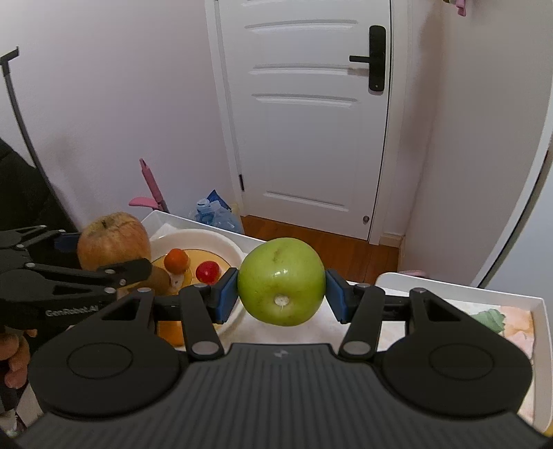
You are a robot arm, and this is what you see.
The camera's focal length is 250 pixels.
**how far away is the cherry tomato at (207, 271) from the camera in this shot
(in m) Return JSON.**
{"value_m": 0.322}

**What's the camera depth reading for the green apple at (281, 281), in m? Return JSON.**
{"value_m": 0.112}

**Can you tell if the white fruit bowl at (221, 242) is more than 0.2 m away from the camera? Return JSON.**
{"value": true}

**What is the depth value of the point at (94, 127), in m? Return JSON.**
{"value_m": 0.638}

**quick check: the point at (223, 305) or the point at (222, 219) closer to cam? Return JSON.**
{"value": "point at (223, 305)"}

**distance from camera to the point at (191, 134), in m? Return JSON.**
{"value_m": 1.102}

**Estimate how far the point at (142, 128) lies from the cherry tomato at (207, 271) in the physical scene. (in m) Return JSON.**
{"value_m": 0.774}

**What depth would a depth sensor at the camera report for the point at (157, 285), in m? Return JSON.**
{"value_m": 0.281}

